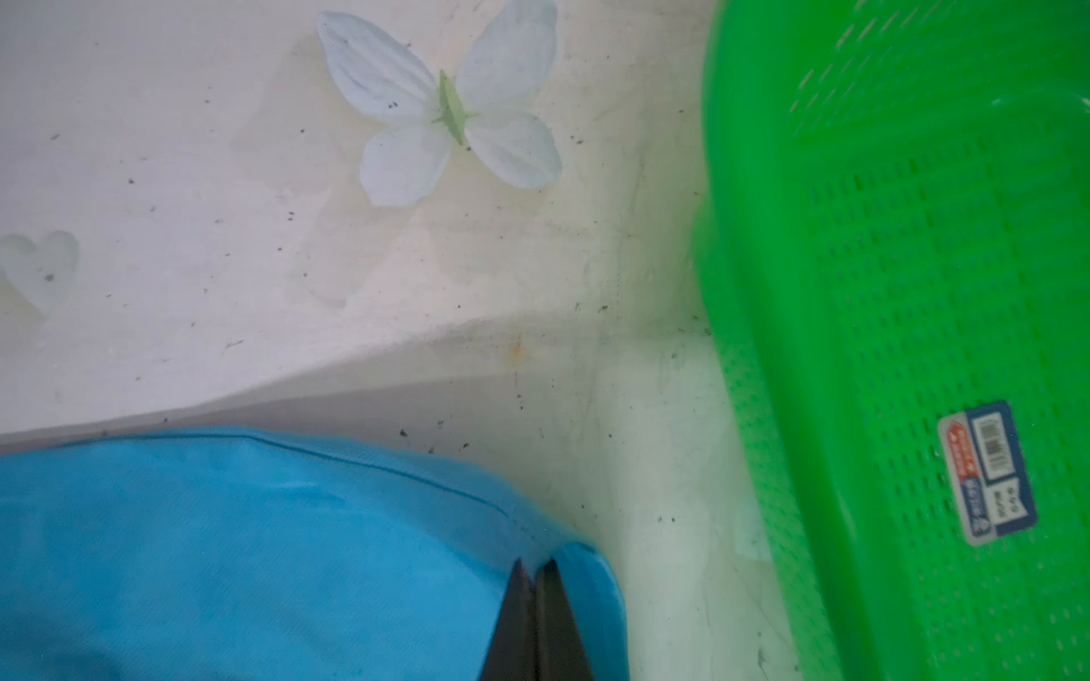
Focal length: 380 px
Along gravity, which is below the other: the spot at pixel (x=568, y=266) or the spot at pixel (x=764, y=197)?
The spot at pixel (x=568, y=266)
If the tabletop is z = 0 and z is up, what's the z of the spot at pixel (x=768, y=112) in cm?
9.6 centimeters
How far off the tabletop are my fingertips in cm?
7.6 centimeters
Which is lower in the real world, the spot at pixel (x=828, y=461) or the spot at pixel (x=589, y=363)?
The spot at pixel (x=589, y=363)
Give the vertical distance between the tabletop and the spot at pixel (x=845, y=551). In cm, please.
9.8 centimeters
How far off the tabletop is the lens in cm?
17.1 centimeters
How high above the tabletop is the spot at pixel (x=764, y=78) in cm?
9.6 centimeters
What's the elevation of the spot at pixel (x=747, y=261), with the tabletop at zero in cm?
9.5 centimeters
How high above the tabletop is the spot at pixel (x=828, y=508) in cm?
9.7 centimeters
